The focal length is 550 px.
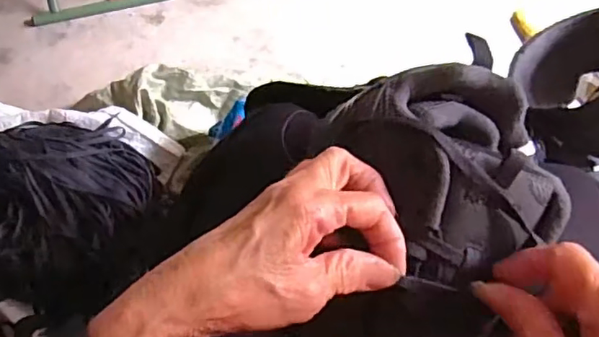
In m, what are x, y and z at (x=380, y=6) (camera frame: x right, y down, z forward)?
(0.167, -0.355, 1.228)

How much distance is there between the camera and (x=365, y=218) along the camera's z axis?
0.293m

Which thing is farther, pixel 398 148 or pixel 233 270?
pixel 398 148

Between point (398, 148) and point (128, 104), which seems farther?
point (128, 104)

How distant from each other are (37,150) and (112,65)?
312 millimetres

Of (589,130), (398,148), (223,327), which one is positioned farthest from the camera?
(589,130)

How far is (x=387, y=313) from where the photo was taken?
1.083 feet

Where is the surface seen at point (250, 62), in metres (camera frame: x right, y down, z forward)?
(-0.104, -0.215, 1.104)

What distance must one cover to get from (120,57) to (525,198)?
35.67 inches

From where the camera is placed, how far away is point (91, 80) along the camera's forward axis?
40.07 inches

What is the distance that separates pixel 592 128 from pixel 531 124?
45mm

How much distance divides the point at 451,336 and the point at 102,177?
0.591 metres

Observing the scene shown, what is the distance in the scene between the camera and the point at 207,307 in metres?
0.249

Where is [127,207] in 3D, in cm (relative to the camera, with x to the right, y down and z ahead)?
(-25.4, 5.7, 78.4)

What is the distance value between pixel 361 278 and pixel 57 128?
72.7cm

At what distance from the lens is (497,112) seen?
1.215 ft

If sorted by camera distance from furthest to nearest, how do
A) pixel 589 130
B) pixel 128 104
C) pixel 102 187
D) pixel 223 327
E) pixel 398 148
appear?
pixel 128 104 → pixel 102 187 → pixel 589 130 → pixel 398 148 → pixel 223 327

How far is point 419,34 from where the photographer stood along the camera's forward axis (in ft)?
3.777

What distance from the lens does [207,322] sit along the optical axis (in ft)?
0.823

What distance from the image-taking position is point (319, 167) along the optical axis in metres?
0.313

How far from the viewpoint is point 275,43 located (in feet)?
3.741

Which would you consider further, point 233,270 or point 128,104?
point 128,104

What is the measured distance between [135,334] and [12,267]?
587mm
